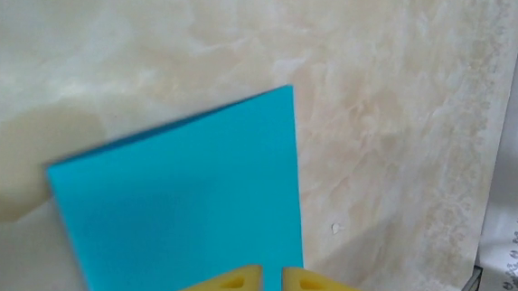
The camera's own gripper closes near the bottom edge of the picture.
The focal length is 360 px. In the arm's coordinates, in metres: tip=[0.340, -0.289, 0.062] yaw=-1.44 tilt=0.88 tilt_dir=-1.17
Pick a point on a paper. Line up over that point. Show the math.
Paper: pixel (186, 201)
Spot straight below the gripper: (173, 231)
Offset right in the image: about 0.006 m
Offset up in the image: about 0.009 m
Image right, in the arm's axes = (cos(yaw), sin(yaw)) = (cos(-1.44), sin(-1.44)) = (0.130, -0.991)
Image up, in the arm's axes = (-sin(yaw), cos(yaw)) = (0.991, 0.130)
Move = offset right * image right + offset up * image up = 0.006 * (0.130, -0.991) + 0.009 * (0.991, 0.130) = (0.010, -0.005) m
Target = tip + move = (0.340, -0.289) + (0.010, -0.005) = (0.350, -0.294) m
Distance to move = sqrt(0.010^2 + (-0.005)^2) = 0.011 m
Lined up to begin with (within 0.02 m)? 0.011 < 0.02, so yes
